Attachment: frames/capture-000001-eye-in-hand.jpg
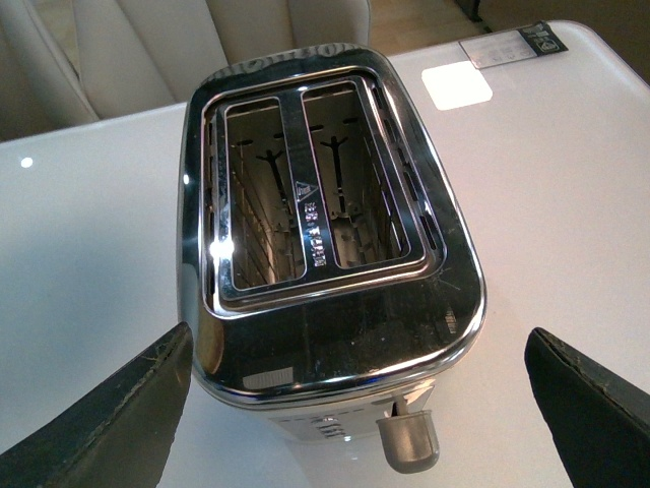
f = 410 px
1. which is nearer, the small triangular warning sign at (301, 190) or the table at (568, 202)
small triangular warning sign
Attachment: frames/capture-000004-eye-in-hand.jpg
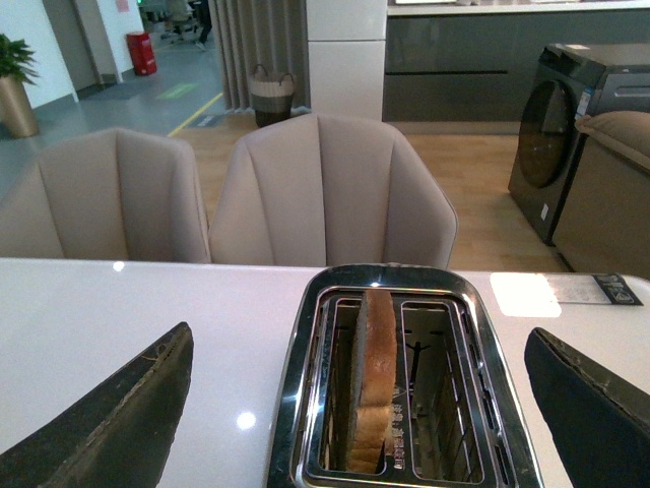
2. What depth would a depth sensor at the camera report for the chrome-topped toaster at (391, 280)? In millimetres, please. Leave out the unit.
354
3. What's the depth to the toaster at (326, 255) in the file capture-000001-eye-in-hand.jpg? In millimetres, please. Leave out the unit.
201
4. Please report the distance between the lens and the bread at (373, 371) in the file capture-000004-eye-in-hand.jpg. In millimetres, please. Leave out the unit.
225
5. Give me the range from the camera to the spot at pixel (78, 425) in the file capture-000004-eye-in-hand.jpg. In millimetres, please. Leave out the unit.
66
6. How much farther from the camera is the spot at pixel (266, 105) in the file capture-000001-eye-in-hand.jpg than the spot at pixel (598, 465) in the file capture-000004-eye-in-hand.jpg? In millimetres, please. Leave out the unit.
203
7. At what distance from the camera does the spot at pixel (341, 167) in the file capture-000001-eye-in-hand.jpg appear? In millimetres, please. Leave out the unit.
342
